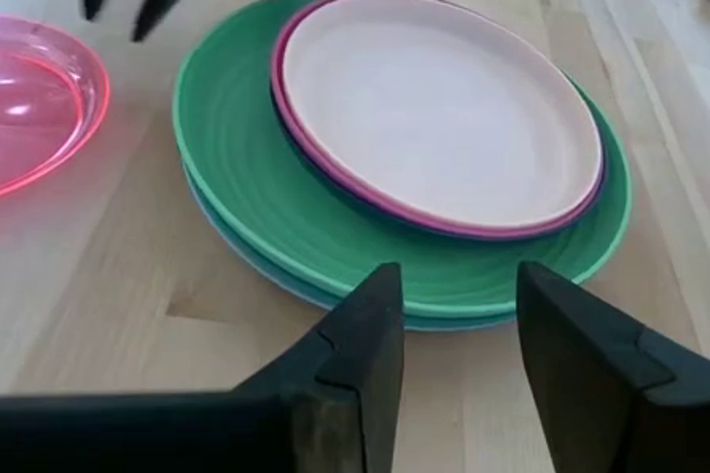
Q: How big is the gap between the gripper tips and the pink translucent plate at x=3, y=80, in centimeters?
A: The pink translucent plate at x=3, y=80 is 32.3 cm away.
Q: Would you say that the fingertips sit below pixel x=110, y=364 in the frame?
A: No.
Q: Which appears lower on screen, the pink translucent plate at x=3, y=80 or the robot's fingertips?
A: In the picture, the robot's fingertips appear lower than the pink translucent plate at x=3, y=80.
